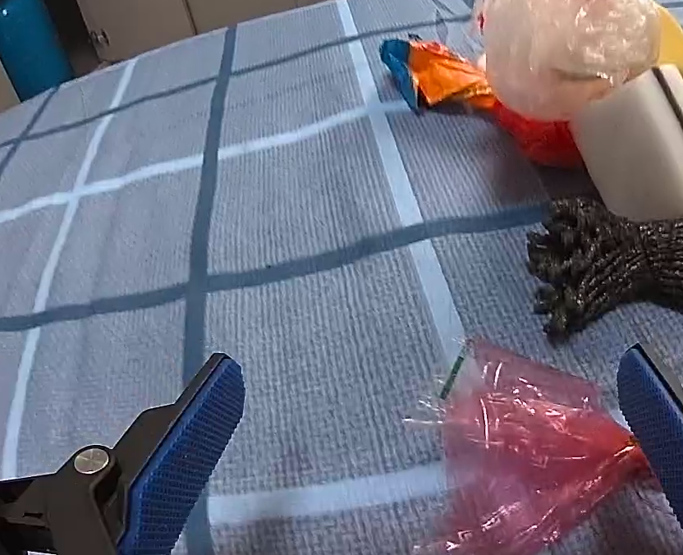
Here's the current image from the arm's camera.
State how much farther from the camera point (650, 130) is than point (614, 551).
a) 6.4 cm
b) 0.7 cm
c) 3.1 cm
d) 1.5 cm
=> c
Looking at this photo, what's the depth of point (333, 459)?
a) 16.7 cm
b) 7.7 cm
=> a
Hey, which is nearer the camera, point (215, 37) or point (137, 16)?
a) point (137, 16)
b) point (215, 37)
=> b
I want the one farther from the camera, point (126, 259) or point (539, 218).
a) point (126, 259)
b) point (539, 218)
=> a
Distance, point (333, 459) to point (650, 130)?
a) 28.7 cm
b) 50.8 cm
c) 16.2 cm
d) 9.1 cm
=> c
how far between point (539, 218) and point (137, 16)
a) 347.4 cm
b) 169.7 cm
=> b
